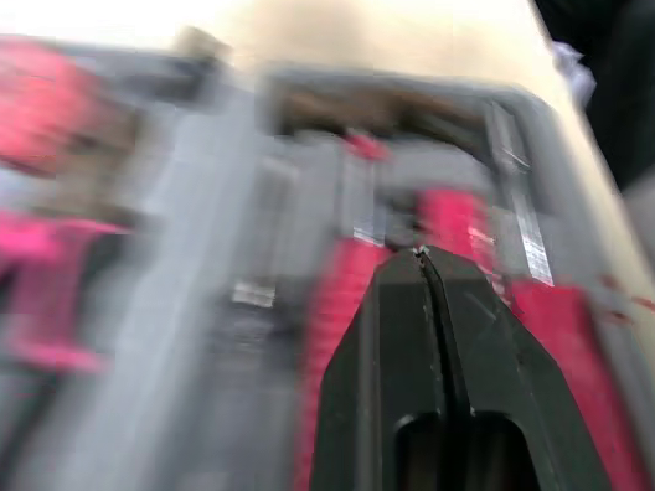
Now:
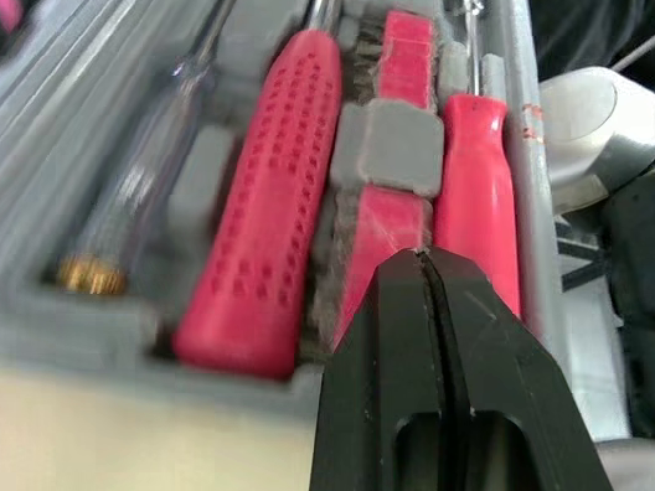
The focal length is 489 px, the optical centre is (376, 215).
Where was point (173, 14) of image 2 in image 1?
[223, 259]
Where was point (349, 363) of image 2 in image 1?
on the gripper
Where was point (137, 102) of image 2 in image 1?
[202, 371]
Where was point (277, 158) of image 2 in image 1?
hidden
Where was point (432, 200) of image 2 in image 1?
hidden
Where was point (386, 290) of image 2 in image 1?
on the gripper
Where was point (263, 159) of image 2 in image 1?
hidden
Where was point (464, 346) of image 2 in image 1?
on the gripper
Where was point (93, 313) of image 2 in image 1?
out of view
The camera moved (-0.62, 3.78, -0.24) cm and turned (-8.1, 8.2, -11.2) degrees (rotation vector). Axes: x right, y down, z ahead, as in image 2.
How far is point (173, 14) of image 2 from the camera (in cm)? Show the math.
In image 1: (223, 259)
Lens distortion: small
Without the rotation = (223, 259) rotated by (8.1, -8.2, 11.2) degrees = (143, 151)
Parallax in y = 151 - 14 = 137 px
Pixels from centre = 151 - 215 = -64 px
Depth = (focal length * move down - pixels from centre * move ahead) / parallax = (489 * 3.78 - (-64) * (-0.24)) / 137 = (1848.42 - 15.36) / 137 = 1833.06 / 137 = 13.4 cm
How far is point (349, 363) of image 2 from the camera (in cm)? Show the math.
In image 1: it moves with the camera, so can't triangulate
Estimated depth: about 6.4 cm
